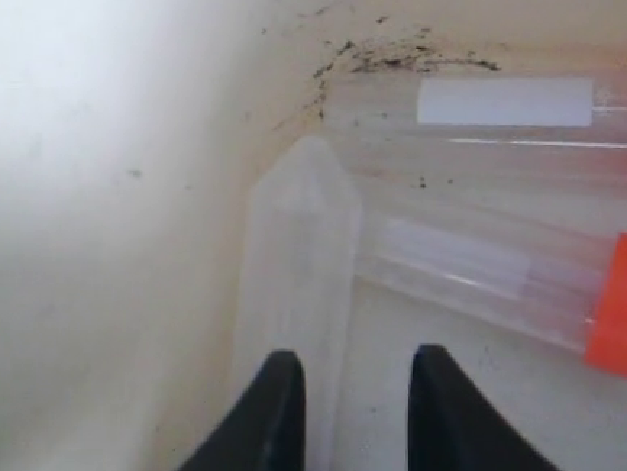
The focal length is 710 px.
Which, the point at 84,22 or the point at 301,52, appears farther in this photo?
the point at 301,52

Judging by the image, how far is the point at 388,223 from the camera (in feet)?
0.71

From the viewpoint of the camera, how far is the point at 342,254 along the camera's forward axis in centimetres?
21.4

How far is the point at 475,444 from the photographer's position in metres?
0.09

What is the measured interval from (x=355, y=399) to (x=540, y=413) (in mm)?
53

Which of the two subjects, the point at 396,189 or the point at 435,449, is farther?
the point at 396,189

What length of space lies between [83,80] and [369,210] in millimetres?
109

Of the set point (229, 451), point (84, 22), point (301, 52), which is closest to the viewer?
point (229, 451)

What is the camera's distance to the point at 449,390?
0.10 metres

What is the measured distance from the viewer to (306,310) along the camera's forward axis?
21.3 cm

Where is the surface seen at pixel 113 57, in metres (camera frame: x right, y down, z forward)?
(-0.036, -0.032, 0.131)

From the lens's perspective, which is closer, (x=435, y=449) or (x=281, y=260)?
(x=435, y=449)

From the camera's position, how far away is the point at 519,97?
19.1 centimetres

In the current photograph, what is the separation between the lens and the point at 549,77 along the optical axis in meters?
0.19

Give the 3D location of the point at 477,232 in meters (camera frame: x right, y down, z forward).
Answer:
(0.048, -0.001, 0.208)

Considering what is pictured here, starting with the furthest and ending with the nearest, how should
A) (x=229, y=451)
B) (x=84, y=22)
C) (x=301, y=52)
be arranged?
(x=301, y=52), (x=84, y=22), (x=229, y=451)

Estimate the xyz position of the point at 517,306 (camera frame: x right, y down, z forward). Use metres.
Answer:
(0.058, 0.020, 0.202)

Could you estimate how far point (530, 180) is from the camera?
204 mm

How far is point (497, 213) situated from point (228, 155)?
80 mm

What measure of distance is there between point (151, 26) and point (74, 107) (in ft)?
0.07

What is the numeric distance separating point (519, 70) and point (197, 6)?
0.321 feet

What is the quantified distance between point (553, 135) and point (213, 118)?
0.308 ft

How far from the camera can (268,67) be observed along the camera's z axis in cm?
18.4
